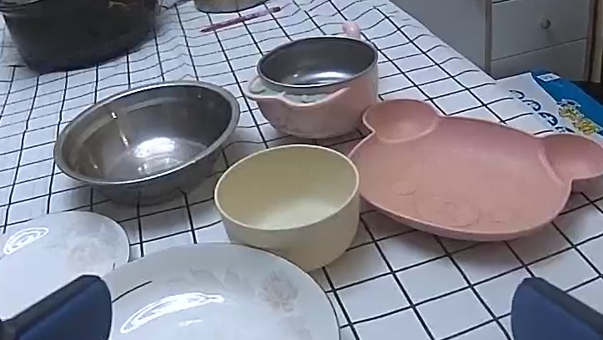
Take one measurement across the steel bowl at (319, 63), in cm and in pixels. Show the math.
Physical span: about 12.4 cm
Edge pixels: (257, 68), (376, 62)
Apparent span = sqrt((376 - 257)^2 + (68 - 62)^2) = 119 px
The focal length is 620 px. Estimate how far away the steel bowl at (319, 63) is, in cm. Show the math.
Depth = focal length * physical span / apparent span = 620 * 12.4 / 119 = 64.6 cm
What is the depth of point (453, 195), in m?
0.523
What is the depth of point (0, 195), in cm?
60.4
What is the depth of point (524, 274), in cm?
43.5
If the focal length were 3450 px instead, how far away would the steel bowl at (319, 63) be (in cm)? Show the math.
Depth = focal length * physical span / apparent span = 3450 * 12.4 / 119 = 359.5 cm
